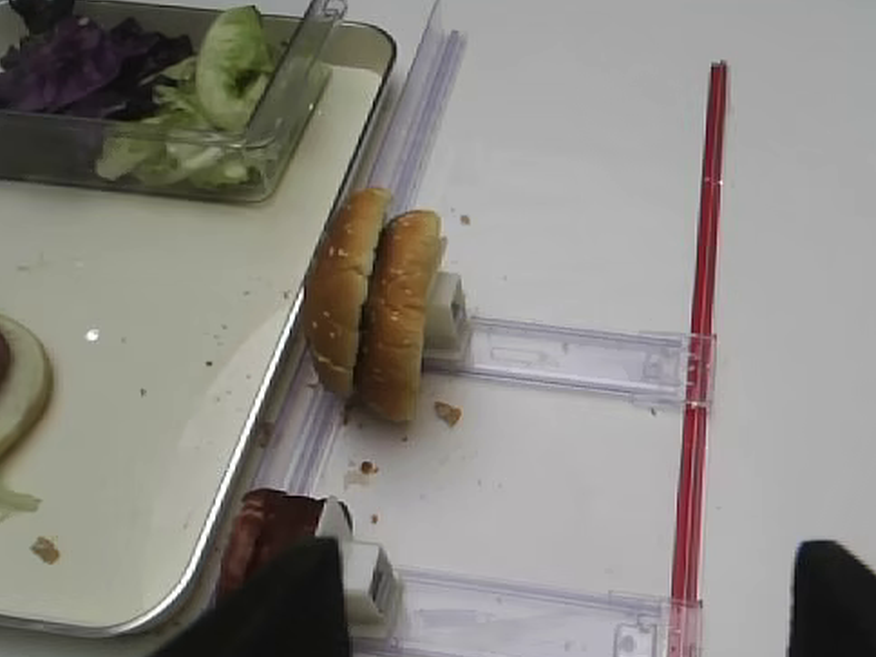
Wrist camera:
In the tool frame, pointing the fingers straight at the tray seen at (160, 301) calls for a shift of 0.195 m to the left and 0.056 m down.
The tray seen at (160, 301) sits 0.372 m from the gripper's fingertips.
